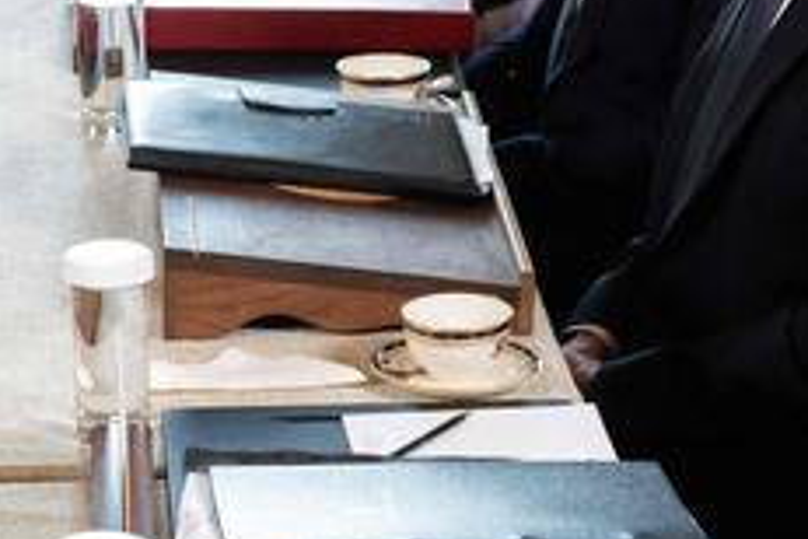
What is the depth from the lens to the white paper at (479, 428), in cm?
265.0
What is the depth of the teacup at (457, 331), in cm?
276.6
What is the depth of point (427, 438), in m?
2.659
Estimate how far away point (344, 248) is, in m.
2.879
